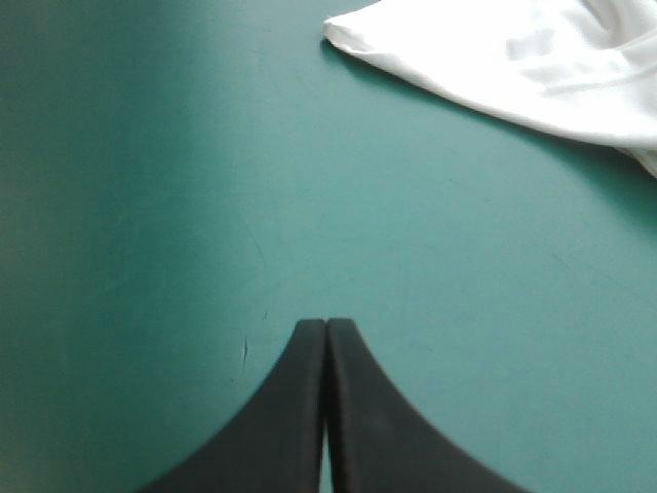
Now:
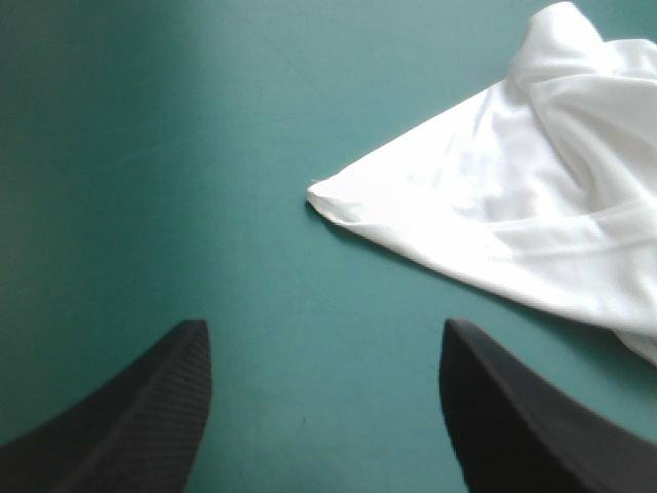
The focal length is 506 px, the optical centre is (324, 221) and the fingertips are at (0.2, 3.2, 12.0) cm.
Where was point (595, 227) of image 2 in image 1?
[620, 57]
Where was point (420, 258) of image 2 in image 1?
[435, 87]
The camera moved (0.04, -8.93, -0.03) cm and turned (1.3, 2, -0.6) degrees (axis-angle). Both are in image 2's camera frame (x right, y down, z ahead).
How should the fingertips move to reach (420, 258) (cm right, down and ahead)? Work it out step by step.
Match in image 1: (435, 87)
Lens distortion: small
Without the rotation = (435, 87) rotated by (-1.3, -2, 0.6) degrees = (417, 101)
Disparity in y = 101 − 258 = -157 px
Pixels from centre = 101 − 221 = -120 px
Depth = (focal length × move down − pixels from centre × move ahead) ÷ disparity = (506 × (-8.93) − (-120) × (-0.03)) ÷ (-157) = (-4518.58 − 3.6) ÷ (-157) = -4522.18 ÷ (-157) = 28.8 cm
Right of the camera = (x − centre x) × depth ÷ focal length = (420 − 324) × 28.8 ÷ 506 = 5.5 cm
Down from the camera = (y − centre y) × depth ÷ focal length = (258 − 221) × 28.8 ÷ 506 = 2.1 cm
From the fingertips = (right, down, depth) − fingertips = (5.5, 2.1, 28.8) − (0.2, 3.2, 12.0) = (5.3, -1.1, 16.8) cm
Is that point where the fingertips would close? no
